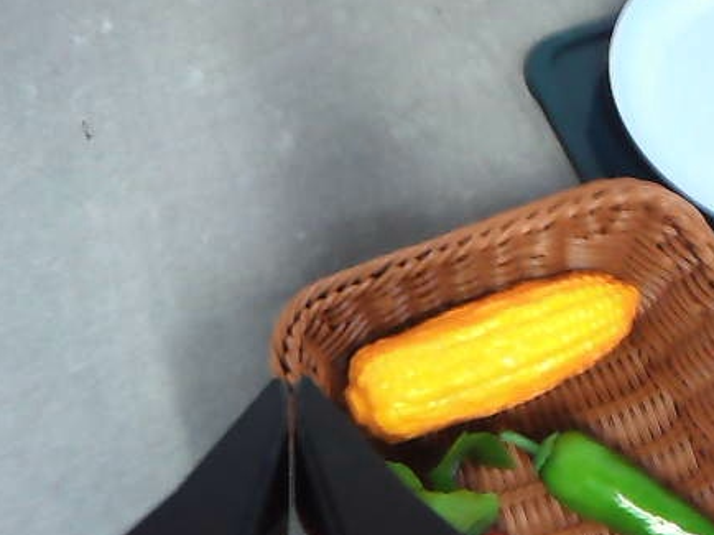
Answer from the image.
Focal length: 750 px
If the brown wicker basket @ x=698, y=397 stays put, which way does the green pepper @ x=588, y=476 go to reach it, right or left?
Answer:
right
Is the yellow corn cob too wide to fit between the fingers when they open to 0.07 m? (yes/no)
Answer:
no
When the brown wicker basket @ x=698, y=397 is moved to the yellow corn cob, does it go right or left in the photo?
Answer:
left
Which way in the image, up or down, should the robot move the green pepper to put it at the yellow corn cob?
Answer:
up
